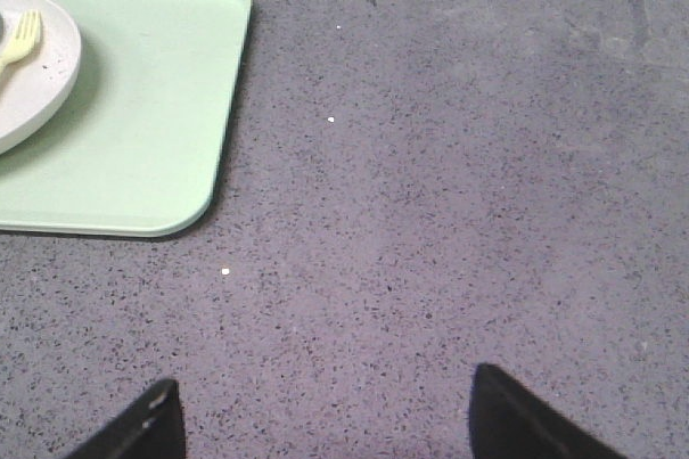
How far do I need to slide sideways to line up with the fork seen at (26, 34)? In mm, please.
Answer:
left 231
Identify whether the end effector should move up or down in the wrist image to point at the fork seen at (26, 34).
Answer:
up
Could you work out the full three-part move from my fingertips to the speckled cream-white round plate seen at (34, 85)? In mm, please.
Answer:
left 211, up 45, forward 325
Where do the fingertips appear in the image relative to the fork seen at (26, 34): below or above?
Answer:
below
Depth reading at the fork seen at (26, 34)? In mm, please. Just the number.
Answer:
433
